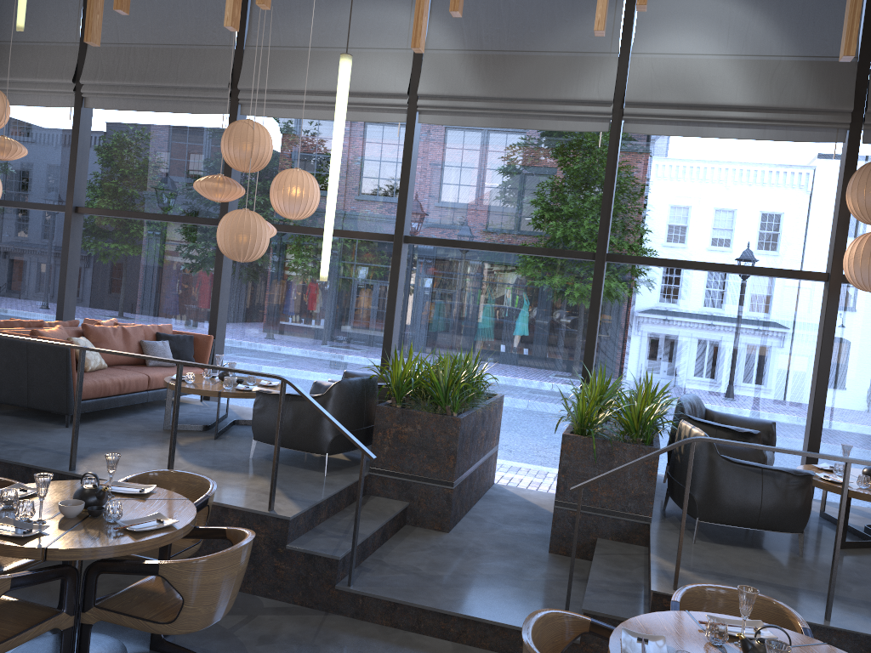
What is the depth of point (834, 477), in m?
5.468
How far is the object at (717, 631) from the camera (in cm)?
298.4
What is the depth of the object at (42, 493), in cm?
349.0
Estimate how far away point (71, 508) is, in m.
3.598
